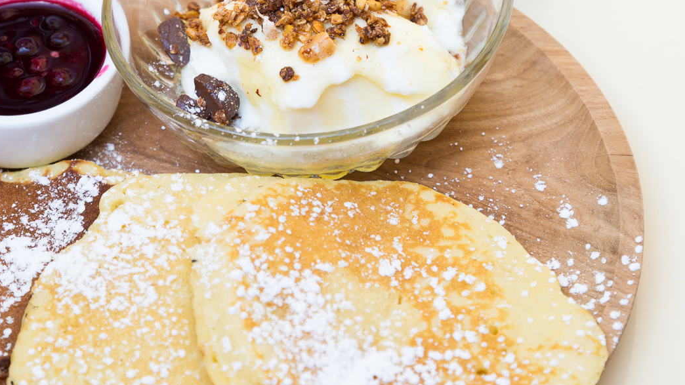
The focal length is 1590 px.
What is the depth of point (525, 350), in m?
0.39
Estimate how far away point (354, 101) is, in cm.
43.0
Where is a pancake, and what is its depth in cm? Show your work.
Position in the image: (388, 327)
Opposite edges: (195, 271), (592, 384)
Apparent span = √((592 − 195)² + (384 − 271)²) = 413 px
Real span ≈ 10.2 cm
Distance from the camera = focal length × real span ÷ apparent span = 1590 × 10.2 ÷ 413 = 39.3 cm
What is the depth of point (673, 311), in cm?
41.7
